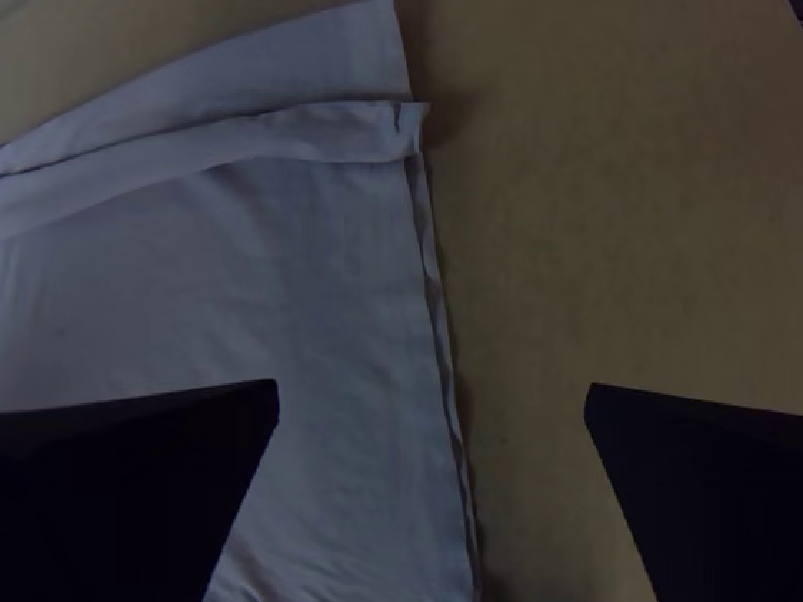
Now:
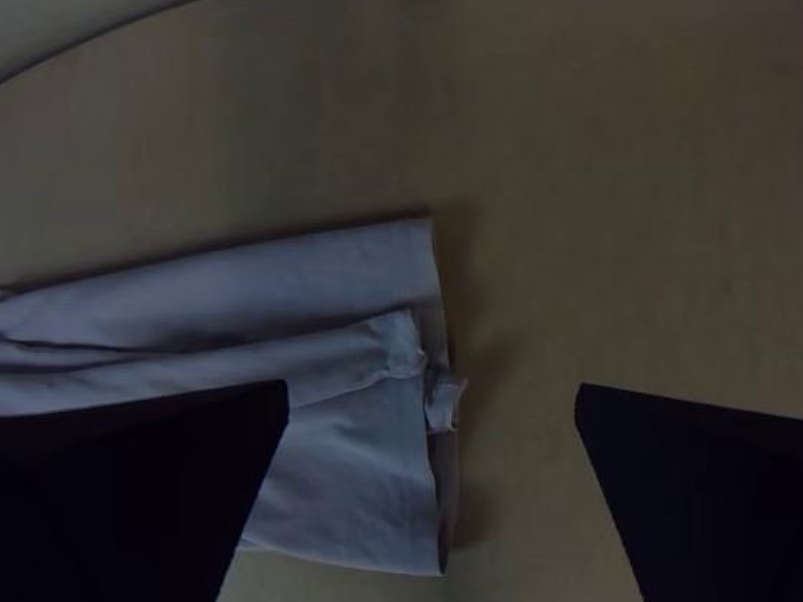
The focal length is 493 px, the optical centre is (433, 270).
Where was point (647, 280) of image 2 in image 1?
[587, 36]
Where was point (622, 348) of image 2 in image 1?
[572, 83]
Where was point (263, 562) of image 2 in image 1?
[226, 333]
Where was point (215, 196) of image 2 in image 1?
[221, 16]
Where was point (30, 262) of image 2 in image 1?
[49, 106]
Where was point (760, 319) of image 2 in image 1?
[704, 72]
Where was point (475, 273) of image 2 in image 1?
[434, 34]
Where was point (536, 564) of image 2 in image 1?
[521, 303]
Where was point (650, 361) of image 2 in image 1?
[602, 95]
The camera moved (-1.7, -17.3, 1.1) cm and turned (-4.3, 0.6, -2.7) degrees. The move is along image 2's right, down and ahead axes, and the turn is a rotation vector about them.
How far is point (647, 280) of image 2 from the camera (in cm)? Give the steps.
Match in image 1: (587, 36)
Lens distortion: too large to triangulate
Estimated depth ≈ 25.9 cm
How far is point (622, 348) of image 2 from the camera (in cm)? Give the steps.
Match in image 1: (572, 83)
Lens distortion: too large to triangulate
Estimated depth ≈ 25.6 cm
